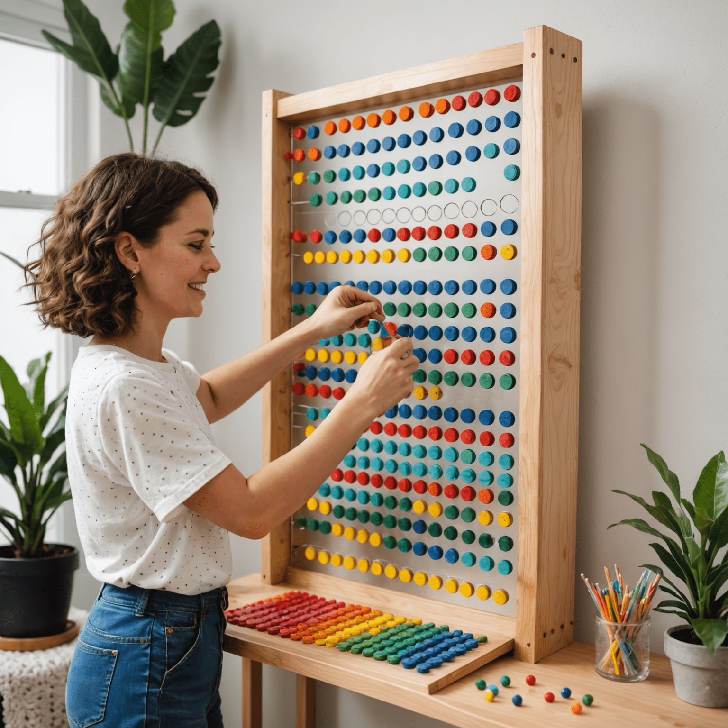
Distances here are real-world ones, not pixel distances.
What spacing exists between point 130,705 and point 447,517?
699 millimetres

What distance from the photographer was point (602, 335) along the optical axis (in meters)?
1.44

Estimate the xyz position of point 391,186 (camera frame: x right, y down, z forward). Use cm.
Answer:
(6, -40, 162)

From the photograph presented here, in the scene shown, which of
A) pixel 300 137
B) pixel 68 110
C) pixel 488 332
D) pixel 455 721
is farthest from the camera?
pixel 68 110

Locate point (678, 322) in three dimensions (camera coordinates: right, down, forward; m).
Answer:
(0.59, -0.08, 1.35)

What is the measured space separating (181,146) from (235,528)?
1526 millimetres

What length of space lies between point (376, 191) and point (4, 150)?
1.43 m

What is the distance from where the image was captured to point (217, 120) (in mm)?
2166

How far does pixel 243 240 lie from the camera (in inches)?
83.0

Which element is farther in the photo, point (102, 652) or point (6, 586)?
point (6, 586)

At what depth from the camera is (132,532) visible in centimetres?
124

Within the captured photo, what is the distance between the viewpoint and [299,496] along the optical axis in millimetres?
1223

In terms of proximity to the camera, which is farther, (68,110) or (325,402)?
(68,110)

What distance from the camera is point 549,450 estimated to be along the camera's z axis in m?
1.33

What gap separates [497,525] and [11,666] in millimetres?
1279

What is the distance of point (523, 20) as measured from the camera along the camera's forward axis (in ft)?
4.98

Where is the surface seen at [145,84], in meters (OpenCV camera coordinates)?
(-0.63, -0.80, 2.06)

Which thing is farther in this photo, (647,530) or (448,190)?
(448,190)

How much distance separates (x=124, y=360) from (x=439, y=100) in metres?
0.83

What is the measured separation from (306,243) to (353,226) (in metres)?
0.14

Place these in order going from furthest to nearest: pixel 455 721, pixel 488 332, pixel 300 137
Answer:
pixel 300 137, pixel 488 332, pixel 455 721

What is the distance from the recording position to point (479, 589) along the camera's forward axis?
1469 mm

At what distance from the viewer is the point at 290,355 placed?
1.63 metres
